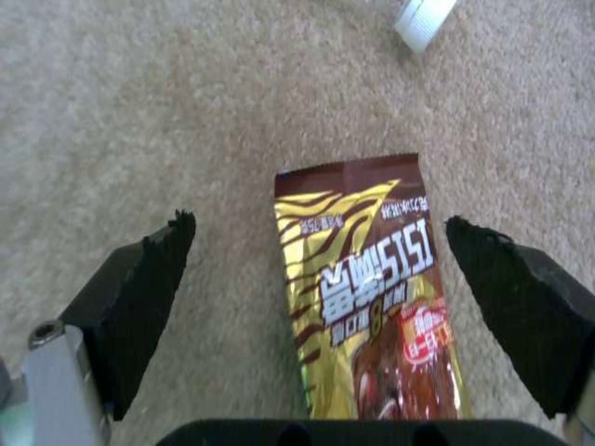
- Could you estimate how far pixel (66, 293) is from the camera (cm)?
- About 13.2 centimetres
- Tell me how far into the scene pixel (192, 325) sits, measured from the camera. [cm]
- About 13.6 centimetres
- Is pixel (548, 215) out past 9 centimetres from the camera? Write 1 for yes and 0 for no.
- 1
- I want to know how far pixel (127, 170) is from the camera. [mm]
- About 148 millimetres
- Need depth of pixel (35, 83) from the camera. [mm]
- About 151 millimetres
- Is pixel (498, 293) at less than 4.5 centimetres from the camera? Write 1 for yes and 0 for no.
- 0
